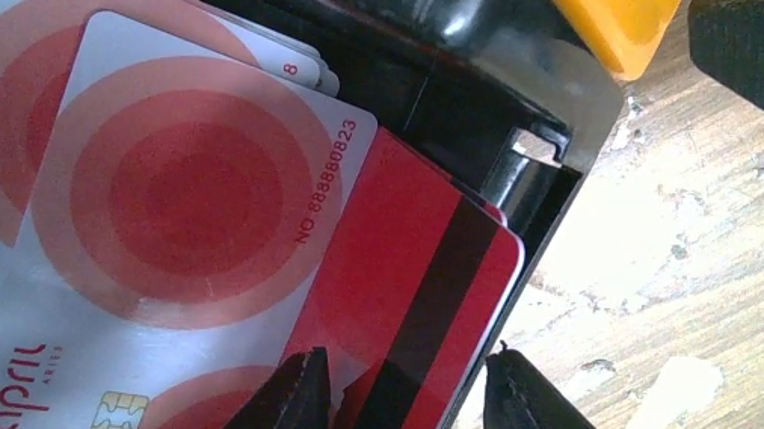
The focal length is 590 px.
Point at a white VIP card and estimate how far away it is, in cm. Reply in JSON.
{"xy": [198, 175], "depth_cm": 10.6}
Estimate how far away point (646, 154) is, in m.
0.13
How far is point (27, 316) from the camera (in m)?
0.10
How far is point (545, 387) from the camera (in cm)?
7.7
